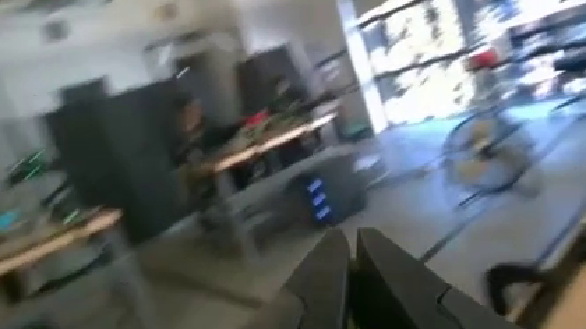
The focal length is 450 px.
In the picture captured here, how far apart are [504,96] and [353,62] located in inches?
61.69

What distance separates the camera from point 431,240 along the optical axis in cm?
286.6

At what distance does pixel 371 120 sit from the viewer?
185.15 inches

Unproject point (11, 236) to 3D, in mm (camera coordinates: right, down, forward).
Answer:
(-1657, 425, 2727)

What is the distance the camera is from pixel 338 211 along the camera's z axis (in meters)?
3.81

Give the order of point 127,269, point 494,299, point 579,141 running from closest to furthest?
point 494,299 < point 127,269 < point 579,141

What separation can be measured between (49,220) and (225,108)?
171.3cm

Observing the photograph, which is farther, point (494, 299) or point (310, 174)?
point (310, 174)

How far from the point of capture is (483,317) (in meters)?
0.06

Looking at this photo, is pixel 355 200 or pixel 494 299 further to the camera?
pixel 355 200

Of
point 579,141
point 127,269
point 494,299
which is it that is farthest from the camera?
point 579,141

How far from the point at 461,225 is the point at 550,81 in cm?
167.0

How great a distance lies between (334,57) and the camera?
15.380 ft

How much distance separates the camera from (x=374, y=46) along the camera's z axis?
477.9 centimetres

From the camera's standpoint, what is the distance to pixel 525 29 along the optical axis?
3.73 meters

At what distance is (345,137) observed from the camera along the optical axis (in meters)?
4.50

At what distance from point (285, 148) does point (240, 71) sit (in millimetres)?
823

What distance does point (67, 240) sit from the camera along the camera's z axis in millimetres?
2523

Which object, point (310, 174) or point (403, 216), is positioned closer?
point (403, 216)

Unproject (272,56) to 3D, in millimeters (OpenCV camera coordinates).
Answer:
(-185, -1015, 4277)

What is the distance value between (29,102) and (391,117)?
3.34 metres

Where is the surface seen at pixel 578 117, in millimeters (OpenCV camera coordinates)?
(2451, -402, 3742)

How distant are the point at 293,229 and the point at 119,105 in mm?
1787
